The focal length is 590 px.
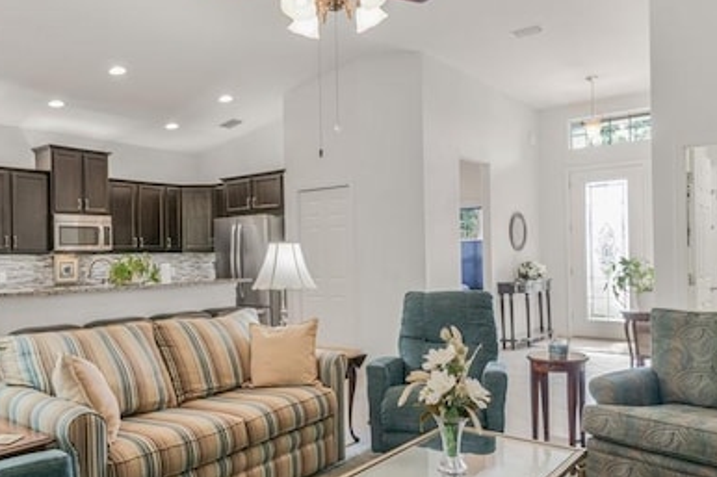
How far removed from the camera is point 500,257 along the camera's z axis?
756cm

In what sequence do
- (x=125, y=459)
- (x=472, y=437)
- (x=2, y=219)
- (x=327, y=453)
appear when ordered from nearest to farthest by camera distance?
(x=125, y=459) < (x=472, y=437) < (x=327, y=453) < (x=2, y=219)

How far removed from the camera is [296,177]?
21.2 feet

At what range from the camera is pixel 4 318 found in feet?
10.4

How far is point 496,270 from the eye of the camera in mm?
7471

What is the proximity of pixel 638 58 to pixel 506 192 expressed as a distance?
6.48 feet

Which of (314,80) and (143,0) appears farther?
(314,80)

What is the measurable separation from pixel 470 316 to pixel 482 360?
300 millimetres

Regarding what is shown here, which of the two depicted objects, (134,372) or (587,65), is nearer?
(134,372)

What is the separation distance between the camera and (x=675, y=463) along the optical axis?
112 inches

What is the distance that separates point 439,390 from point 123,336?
172cm

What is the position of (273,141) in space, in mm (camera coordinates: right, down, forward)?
(-1135, -1269, 7768)

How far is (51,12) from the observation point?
4.20 metres

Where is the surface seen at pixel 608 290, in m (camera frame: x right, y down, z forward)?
(3.21, 0.70, 8.29)

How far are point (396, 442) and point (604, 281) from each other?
565cm

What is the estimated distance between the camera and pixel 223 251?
770 centimetres

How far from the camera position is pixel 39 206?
6.16 metres

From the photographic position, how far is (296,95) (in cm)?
648

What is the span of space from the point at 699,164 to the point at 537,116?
3968 mm

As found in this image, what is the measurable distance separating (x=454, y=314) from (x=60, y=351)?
243 centimetres

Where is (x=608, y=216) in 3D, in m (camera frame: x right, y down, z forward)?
(3.18, -0.27, 8.26)

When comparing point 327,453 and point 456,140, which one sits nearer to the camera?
point 327,453

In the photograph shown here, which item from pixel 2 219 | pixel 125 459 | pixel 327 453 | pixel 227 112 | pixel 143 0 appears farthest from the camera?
pixel 227 112
